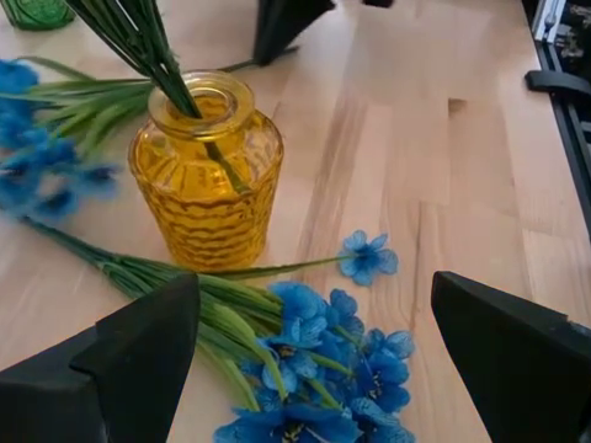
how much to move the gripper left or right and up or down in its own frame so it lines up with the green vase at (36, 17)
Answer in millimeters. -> The in-plane displacement from the gripper axis to the green vase at (36, 17) amounts to 241 millimeters to the left and 113 millimeters up.
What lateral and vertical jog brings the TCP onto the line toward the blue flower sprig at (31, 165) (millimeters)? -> Shift it 170 millimeters to the left and 4 millimeters up.
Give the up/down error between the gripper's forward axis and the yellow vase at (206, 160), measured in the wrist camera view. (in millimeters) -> The yellow vase at (206, 160) is 22 millimeters up.
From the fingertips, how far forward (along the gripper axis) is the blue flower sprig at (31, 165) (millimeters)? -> Close to 157 millimeters.
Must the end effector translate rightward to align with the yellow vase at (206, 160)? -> No.
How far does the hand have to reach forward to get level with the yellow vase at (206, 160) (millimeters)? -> Around 76 millimeters forward.
